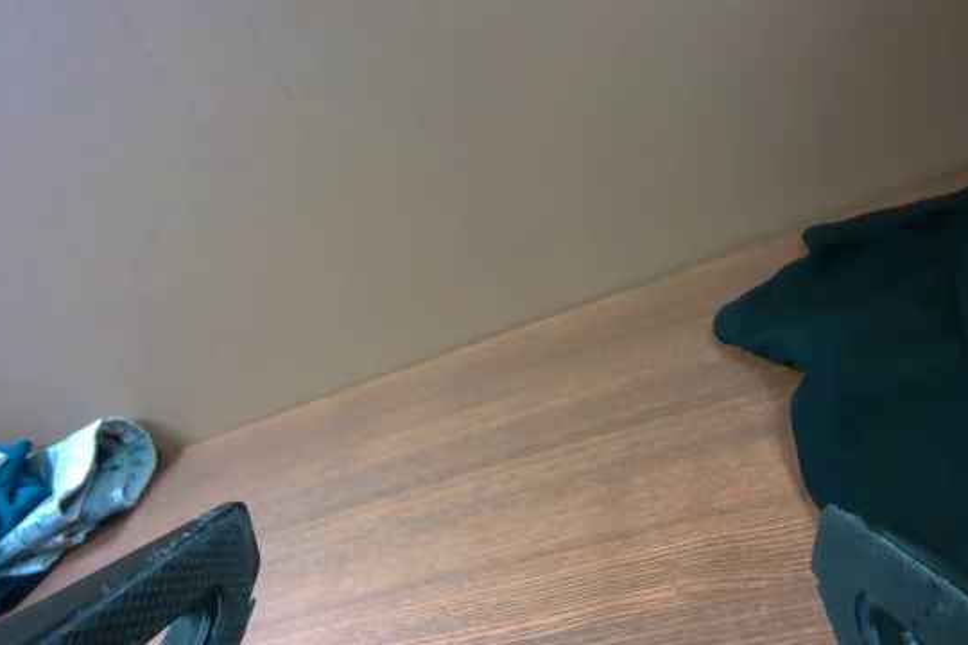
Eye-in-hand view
From the tips of the fingers, how far forward along the approach axis is the dark cloth @ (950, 296)? Answer: 11.2 in
I need to line up with the dark cloth @ (950, 296). How far sideways? Answer: Right 10.4 in
